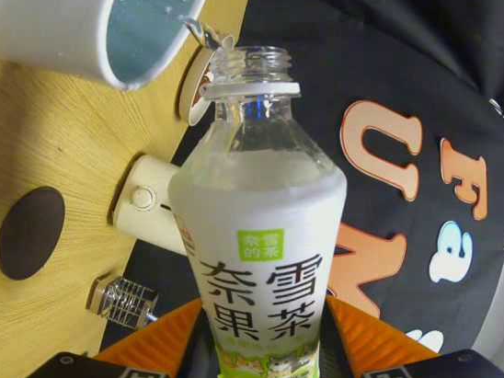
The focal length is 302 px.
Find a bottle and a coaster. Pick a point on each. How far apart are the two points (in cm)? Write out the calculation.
Bottle: at (260, 235), depth ≈ 8.0 cm
Coaster: at (30, 232), depth ≈ 18.3 cm
Difference in the image plane ≈ 19.2 cm
Depth difference = 18.3 − 8.0 = 10.3 cm
Straight-line distance = √(difference in the image plane² + depth difference²) = √(19.2² + 10.3²) = 21.8 cm
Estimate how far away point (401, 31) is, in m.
0.89
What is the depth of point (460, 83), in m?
1.05
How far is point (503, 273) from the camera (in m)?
0.96
